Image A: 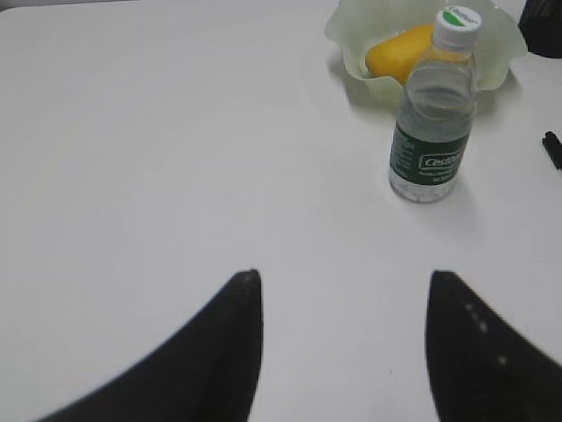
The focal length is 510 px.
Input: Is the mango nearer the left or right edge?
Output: right
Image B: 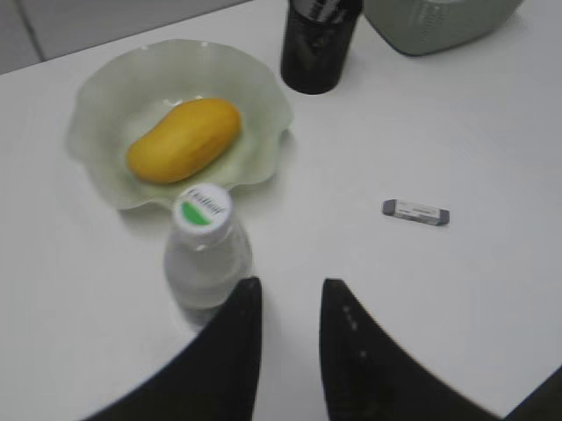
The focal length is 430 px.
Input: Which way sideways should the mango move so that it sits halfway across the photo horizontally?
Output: right
